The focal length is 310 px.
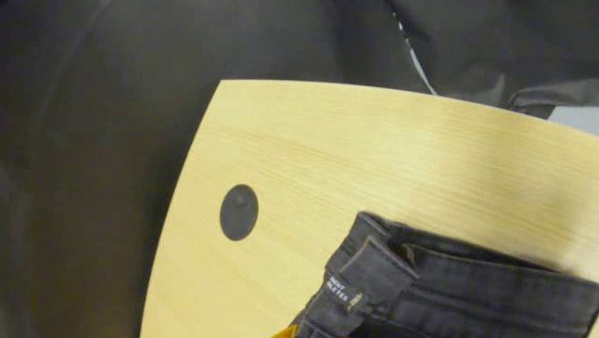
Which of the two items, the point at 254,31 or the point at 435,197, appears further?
the point at 254,31

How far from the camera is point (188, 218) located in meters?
0.345

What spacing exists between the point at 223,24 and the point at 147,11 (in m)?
0.110

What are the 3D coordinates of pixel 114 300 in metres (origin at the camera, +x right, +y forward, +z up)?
(-0.290, 0.347, -0.217)

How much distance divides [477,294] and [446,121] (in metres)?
0.124

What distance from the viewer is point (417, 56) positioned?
2.269 feet

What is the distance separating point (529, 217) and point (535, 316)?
6.2 cm

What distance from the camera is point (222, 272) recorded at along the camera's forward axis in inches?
10.89

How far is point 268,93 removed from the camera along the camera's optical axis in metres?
0.313

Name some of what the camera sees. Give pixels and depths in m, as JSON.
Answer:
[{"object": "waist", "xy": [458, 302], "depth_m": 0.126}]

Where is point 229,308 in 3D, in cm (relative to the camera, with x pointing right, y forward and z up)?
(-7.1, 25.6, -15.4)

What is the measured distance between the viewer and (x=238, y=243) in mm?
271

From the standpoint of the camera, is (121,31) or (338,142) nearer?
(338,142)

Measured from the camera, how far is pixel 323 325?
11.3cm

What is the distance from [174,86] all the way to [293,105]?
185mm

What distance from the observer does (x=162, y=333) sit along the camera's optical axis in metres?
0.335

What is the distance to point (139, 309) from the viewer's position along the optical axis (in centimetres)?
38.4

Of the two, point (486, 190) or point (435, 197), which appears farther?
point (435, 197)
